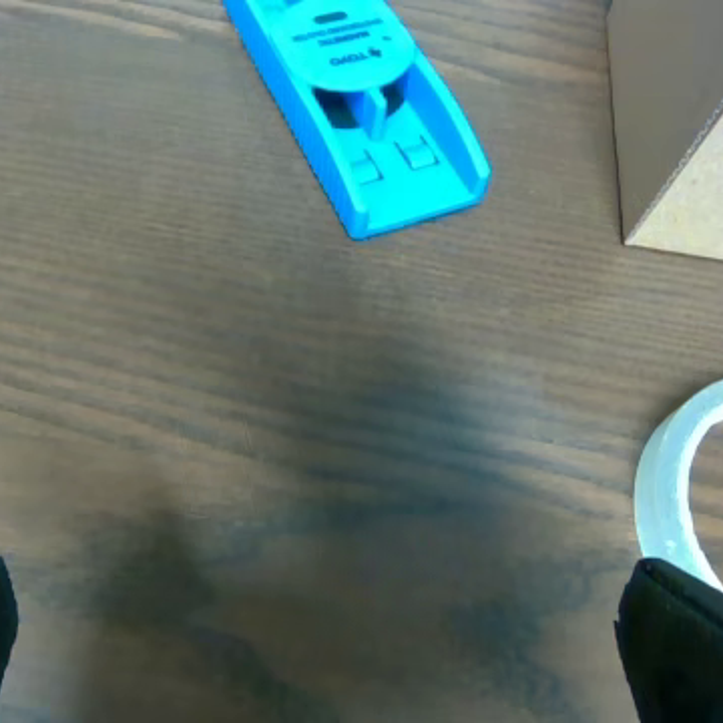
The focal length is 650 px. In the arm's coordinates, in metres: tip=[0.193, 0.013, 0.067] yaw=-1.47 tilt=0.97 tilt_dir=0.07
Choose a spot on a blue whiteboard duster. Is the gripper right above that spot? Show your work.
Blue whiteboard duster: at (376, 121)
Spot straight below the gripper: (292, 648)
Gap right in the image ≈ 0.025 m
Gap up in the image ≈ 0.172 m
Image right, in the arm's axes = (cos(yaw), sin(yaw)) = (cos(-1.47), sin(-1.47)) = (0.101, -0.995)
Image up, in the arm's axes = (-sin(yaw), cos(yaw)) = (0.995, 0.101)
Move = gap right × image right + gap up × image up = 0.025 × (0.101, -0.995) + 0.172 × (0.995, 0.101) = (0.174, -0.008) m
Goal = tip + move = (0.193, 0.013) + (0.174, -0.008) = (0.367, 0.005) m
Distance to move = √(0.174² + (-0.008)²) = 0.174 m
Lined up (within 0.02 m)? 0.174 ≥ 0.02, so no
